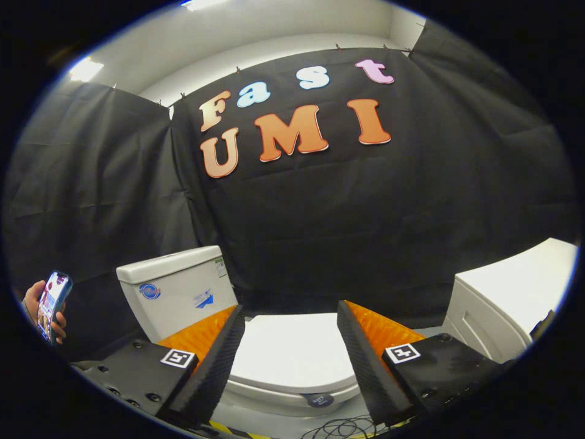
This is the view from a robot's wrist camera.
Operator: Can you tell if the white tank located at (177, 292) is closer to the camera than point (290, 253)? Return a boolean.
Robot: true
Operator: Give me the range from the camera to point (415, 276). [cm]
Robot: 93.1
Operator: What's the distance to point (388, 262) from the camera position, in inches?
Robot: 38.8
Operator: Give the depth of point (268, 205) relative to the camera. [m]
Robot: 1.208
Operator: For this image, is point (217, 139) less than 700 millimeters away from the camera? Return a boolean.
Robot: false
